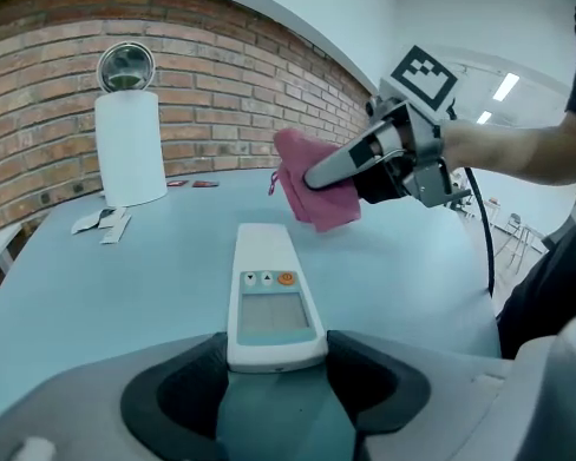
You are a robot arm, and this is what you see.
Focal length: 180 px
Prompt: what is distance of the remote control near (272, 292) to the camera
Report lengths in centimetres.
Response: About 10.7 centimetres

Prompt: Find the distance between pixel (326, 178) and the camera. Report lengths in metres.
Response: About 0.186 metres

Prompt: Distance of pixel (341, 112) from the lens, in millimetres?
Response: About 1106 millimetres

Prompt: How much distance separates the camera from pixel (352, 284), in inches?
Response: About 6.1 inches

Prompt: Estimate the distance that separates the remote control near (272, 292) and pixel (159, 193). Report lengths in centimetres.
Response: About 35.9 centimetres

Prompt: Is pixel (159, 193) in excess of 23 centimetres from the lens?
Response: Yes

